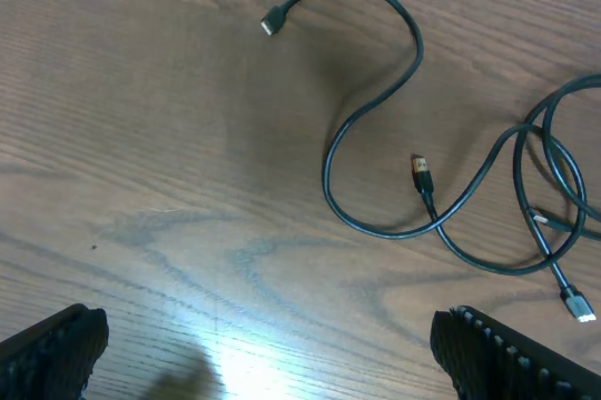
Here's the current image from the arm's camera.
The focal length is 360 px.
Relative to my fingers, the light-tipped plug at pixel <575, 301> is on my right.
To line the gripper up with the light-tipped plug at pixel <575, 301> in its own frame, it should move 0.27 metres right and 0.15 metres down.
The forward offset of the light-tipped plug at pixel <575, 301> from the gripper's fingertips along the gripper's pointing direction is 0.17 metres.
